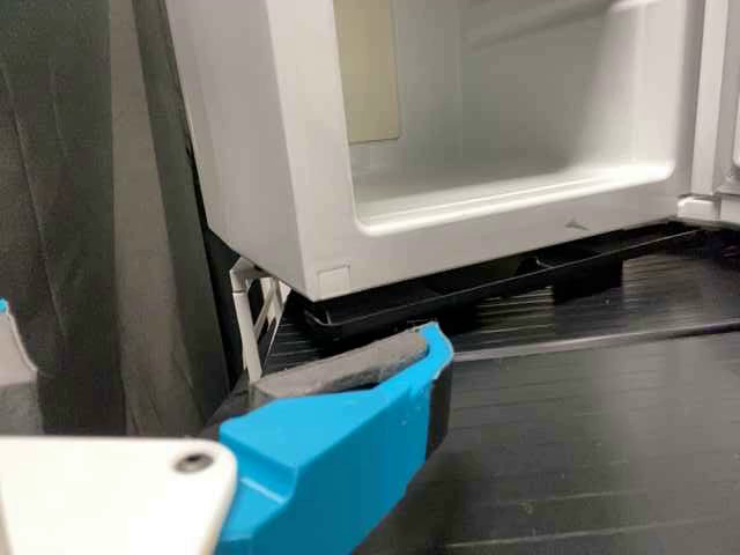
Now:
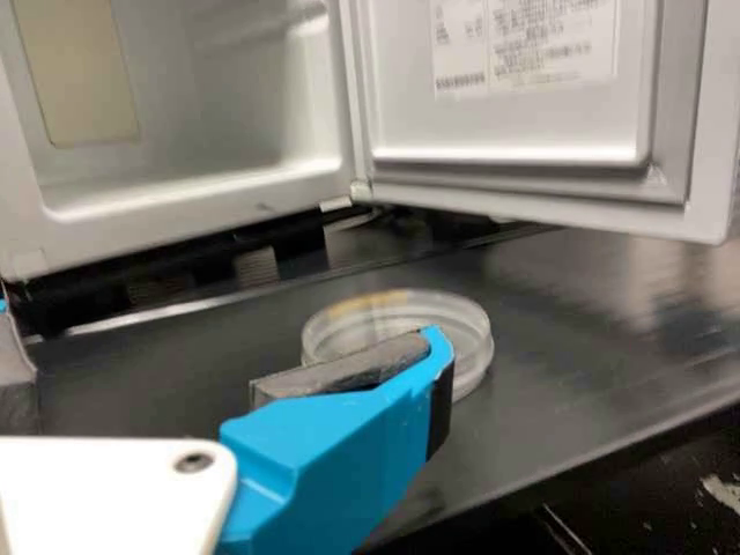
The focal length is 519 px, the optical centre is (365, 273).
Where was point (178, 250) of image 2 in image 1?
[477, 274]
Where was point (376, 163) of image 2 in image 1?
[735, 172]
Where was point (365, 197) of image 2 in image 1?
[704, 218]
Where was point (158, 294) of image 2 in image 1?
[450, 325]
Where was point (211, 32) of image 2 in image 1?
[494, 17]
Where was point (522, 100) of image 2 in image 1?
out of view
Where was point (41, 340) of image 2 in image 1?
hidden
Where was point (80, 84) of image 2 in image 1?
[352, 81]
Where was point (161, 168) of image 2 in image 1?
[419, 171]
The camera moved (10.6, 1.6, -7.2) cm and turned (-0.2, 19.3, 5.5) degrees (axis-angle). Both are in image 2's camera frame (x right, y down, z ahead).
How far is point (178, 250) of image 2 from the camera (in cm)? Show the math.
In image 1: (477, 274)
Lens distortion: small
Without the rotation = (477, 274) rotated by (0.2, -19.3, -5.5) degrees = (300, 270)
Parallax in x = 300 - 178 = 122 px
Pixels from centre = 300 - 365 = -65 px
Depth = (focal length × move right - pixels from centre × move ahead) / parallax = (519 × 10.6 - (-65) × (-7.2)) / 122 = (5501.4 - 468) / 122 = 5033.4 / 122 = 41.3 cm
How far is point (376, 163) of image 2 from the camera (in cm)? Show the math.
In image 1: (735, 172)
Lens distortion: small
Without the rotation = (735, 172) rotated by (0.2, -19.3, -5.5) degrees = (507, 163)
Parallax in x = 507 - 376 = 131 px
Pixels from centre = 507 - 365 = 142 px
Depth = (focal length × move right - pixels from centre × move ahead) / parallax = (519 × 10.6 - 142 × (-7.2)) / 131 = (5501.4 - (-1022.4)) / 131 = 6523.8 / 131 = 49.8 cm
